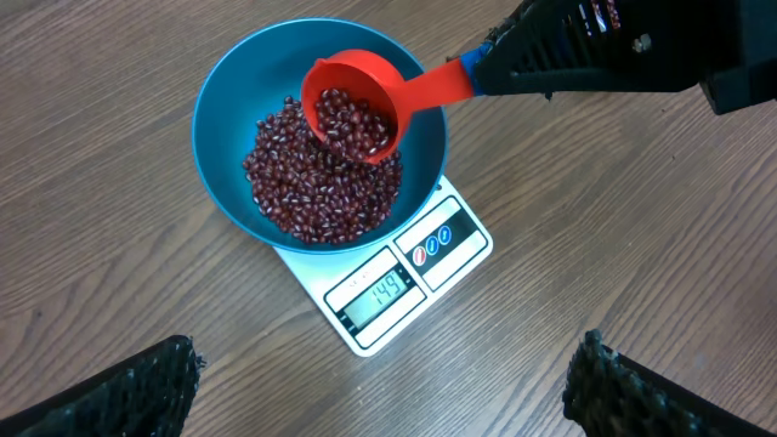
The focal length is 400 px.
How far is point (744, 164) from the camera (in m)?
0.416
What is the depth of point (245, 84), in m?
0.288
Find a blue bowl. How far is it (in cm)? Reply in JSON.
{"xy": [257, 74], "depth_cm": 29.2}
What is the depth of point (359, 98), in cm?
22.6
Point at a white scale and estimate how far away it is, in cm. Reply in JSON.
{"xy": [376, 284], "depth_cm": 32.2}
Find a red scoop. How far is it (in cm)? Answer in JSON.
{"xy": [357, 72], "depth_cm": 20.8}
